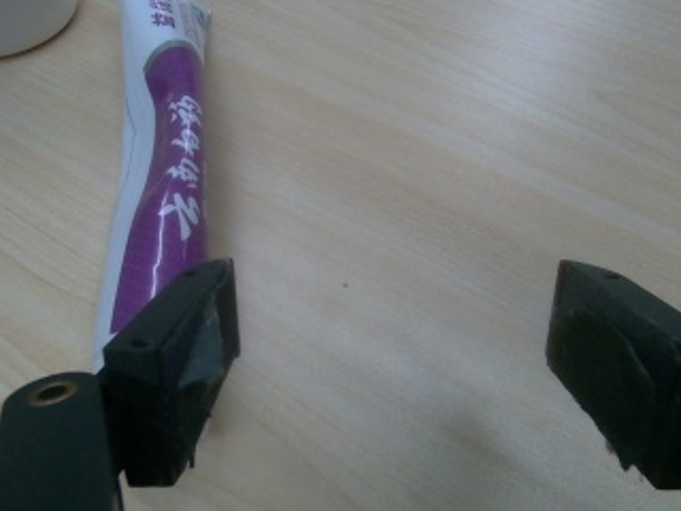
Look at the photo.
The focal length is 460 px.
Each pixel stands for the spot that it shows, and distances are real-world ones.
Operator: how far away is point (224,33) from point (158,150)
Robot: 0.100 m
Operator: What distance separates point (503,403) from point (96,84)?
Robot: 0.203 m
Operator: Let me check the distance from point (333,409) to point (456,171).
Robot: 0.099 m
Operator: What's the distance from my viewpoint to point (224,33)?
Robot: 0.216 m
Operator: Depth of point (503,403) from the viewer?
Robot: 0.134 m
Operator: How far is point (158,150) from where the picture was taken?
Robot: 0.145 m
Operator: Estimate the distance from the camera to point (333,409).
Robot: 0.133 m
